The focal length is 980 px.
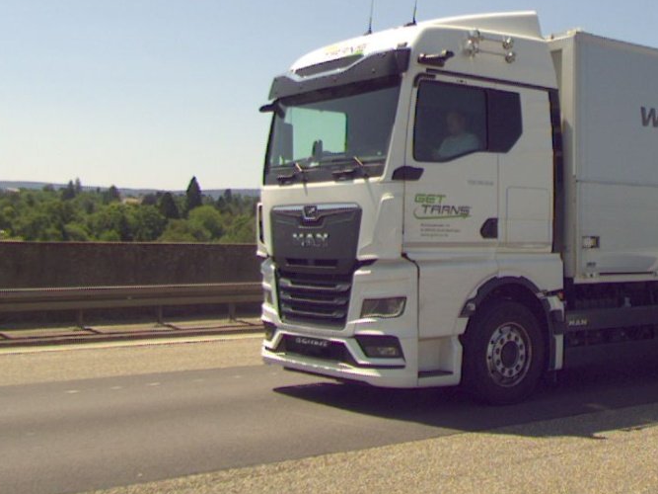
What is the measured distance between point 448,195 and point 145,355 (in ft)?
19.2

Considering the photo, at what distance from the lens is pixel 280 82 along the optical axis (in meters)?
10.2

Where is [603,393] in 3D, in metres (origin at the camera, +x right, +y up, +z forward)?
(2.78, -1.43, 9.69)

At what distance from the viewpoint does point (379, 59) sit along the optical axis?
359 inches

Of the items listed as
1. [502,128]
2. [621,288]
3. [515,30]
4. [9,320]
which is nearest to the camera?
[502,128]

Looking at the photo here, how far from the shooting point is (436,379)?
8775mm

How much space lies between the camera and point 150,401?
9.43 meters

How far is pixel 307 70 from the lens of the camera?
391 inches

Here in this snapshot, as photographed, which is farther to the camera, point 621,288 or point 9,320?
point 9,320

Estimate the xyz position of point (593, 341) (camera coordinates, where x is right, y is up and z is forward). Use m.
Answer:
(2.82, -0.96, 10.18)

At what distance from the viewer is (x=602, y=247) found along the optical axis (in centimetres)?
994

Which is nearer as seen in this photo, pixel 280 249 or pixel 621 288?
pixel 280 249

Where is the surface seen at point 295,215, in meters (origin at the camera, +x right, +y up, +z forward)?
(-0.31, 0.30, 9.83)

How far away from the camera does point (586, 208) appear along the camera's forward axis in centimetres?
976

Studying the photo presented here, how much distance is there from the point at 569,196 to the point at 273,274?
10.3 feet

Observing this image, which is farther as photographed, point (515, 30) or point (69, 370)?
point (69, 370)

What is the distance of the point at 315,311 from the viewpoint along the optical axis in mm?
9533

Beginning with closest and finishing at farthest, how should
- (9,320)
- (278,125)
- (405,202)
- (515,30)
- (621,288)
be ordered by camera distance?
(405,202), (515,30), (278,125), (621,288), (9,320)

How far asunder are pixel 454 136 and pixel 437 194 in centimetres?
93

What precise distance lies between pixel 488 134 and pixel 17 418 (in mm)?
4918

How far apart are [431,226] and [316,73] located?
1951 millimetres

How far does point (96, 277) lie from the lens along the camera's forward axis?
16.7 meters

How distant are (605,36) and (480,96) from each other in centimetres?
175
